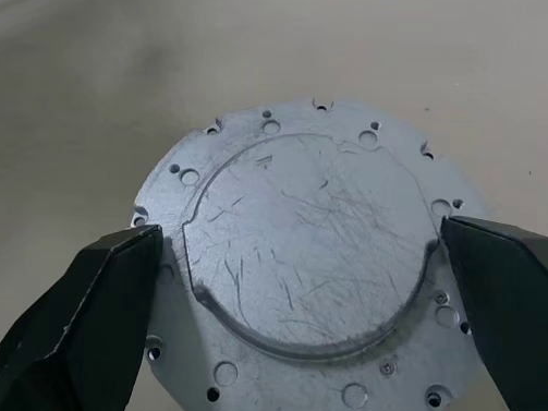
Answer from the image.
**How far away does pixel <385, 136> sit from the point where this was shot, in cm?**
10.9cm.

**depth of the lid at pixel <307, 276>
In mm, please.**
94mm.

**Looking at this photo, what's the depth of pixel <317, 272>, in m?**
0.094m.

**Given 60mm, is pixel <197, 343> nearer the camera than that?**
No.

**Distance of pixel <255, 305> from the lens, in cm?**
9.1cm.

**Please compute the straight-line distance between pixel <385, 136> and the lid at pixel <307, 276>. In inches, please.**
1.6in.

